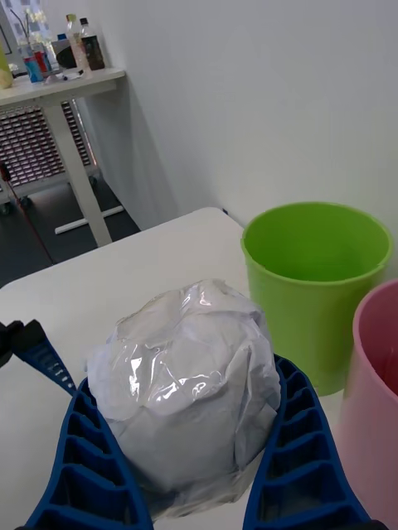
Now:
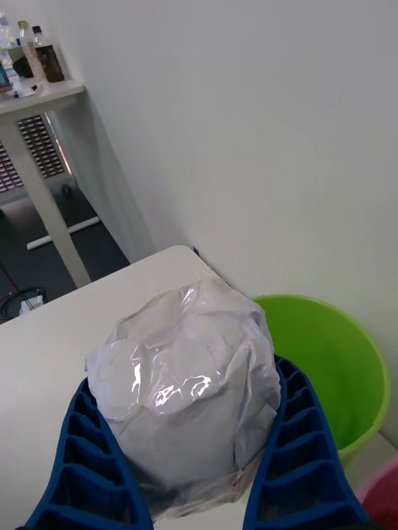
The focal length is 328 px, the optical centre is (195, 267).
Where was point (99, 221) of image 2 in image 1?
[123, 209]
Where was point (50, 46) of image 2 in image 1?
[95, 37]
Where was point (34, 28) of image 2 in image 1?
[81, 20]
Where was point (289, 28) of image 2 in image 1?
out of view
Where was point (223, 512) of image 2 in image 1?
hidden
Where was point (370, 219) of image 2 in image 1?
[381, 141]
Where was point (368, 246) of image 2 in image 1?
[379, 165]
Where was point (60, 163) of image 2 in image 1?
[87, 155]
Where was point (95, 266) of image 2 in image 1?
hidden
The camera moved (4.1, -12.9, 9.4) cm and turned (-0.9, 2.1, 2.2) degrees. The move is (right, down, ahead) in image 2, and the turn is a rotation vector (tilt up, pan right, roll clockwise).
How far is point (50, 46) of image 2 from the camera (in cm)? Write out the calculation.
Same point in image 1: (95, 37)
Lens distortion: too large to triangulate
Depth ≈ 121.2 cm
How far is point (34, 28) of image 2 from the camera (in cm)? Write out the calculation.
Same point in image 1: (81, 20)
Lens distortion: too large to triangulate
Depth ≈ 118.5 cm
